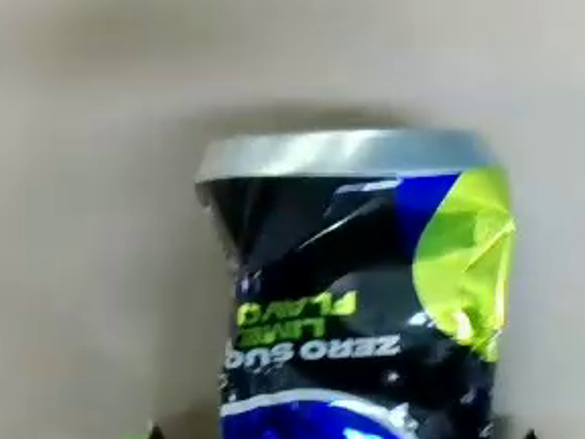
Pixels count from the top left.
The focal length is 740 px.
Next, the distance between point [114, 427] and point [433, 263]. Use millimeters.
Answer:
My estimate is 83 mm.
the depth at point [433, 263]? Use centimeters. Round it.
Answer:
It's 11 cm away.
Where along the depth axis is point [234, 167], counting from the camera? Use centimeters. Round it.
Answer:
It's 12 cm away.
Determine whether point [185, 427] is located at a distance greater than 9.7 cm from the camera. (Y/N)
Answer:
Y
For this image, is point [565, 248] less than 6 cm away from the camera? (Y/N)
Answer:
N
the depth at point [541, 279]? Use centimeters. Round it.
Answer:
Looks like 13 cm.
